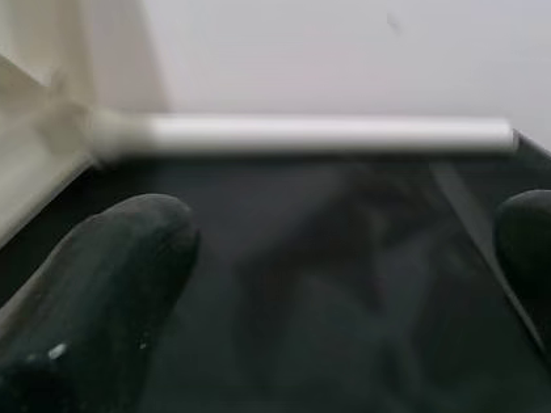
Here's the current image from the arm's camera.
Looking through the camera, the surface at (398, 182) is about 454 millimeters away.
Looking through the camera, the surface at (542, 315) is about 85 millimeters away.
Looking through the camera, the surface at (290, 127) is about 498 millimeters away.
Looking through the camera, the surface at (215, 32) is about 492 millimeters away.
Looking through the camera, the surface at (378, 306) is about 315 millimeters away.
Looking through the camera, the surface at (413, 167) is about 474 millimeters away.
